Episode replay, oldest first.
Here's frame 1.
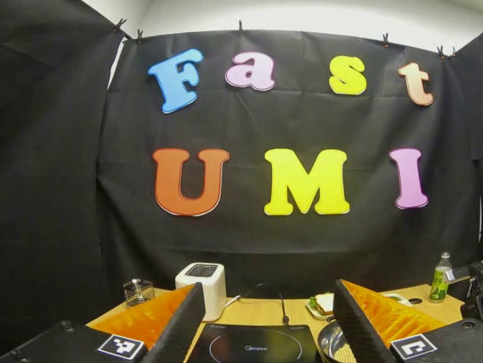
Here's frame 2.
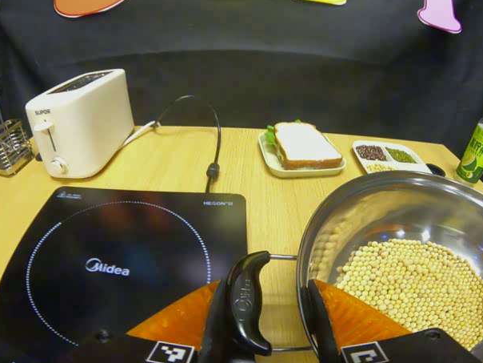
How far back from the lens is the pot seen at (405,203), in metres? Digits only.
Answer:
0.232
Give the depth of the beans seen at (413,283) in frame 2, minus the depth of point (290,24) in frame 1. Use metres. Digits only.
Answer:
-1.326
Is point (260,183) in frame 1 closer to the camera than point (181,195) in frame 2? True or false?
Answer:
False.
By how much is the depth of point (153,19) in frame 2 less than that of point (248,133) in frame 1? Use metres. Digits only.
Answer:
0.621
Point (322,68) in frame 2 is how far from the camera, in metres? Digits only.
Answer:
0.576
